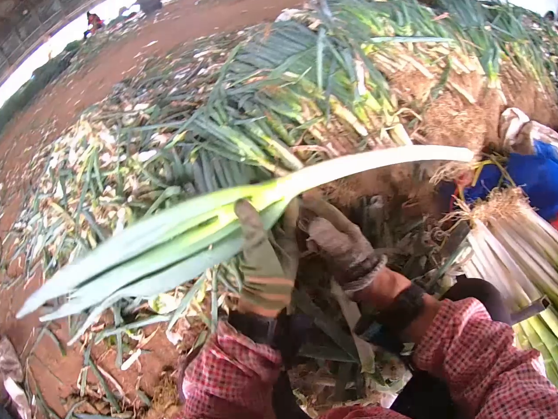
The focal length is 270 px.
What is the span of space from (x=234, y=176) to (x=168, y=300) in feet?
1.672

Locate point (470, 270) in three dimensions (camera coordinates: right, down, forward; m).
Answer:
(0.485, 0.148, 0.549)

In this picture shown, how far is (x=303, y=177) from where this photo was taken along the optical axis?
0.341 meters

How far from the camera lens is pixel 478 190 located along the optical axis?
83.9 cm

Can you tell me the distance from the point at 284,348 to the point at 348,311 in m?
0.206

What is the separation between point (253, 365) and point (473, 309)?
0.915ft

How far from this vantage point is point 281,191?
341 mm

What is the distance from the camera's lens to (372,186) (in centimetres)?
90.6

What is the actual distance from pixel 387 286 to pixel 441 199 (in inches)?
29.77

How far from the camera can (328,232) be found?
0.319 m

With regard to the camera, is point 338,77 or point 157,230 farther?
point 338,77

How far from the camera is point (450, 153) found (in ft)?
1.278

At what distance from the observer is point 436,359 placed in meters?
0.253

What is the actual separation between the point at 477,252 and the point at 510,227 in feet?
0.409

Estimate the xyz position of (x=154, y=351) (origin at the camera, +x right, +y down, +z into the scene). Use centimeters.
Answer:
(-43.1, 46.7, 75.0)

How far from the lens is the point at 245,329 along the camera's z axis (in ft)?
0.986

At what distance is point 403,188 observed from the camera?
88.3cm

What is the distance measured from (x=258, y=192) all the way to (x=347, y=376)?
22.21 inches

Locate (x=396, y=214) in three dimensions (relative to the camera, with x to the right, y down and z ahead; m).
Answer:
(0.436, 0.014, 0.943)
